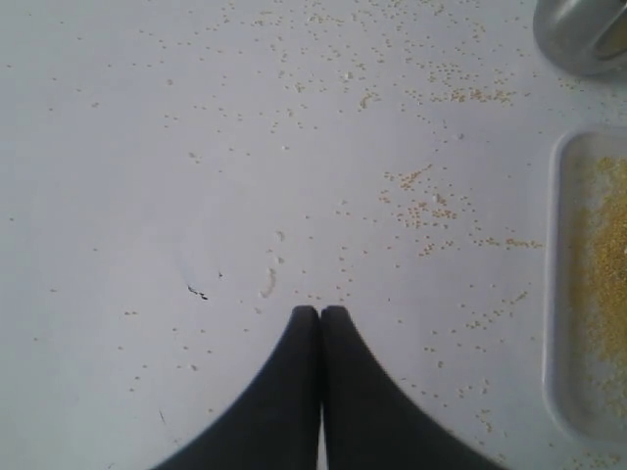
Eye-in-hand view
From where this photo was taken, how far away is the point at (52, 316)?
Its depth is about 11.4 inches.
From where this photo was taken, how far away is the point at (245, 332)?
Its depth is about 11.3 inches.
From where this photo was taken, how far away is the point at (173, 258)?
Its depth is about 11.8 inches.
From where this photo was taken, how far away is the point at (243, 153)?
Its depth is about 12.6 inches.
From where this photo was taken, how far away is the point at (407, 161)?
Its depth is about 12.6 inches.
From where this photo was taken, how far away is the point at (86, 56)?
Its depth is about 13.4 inches.
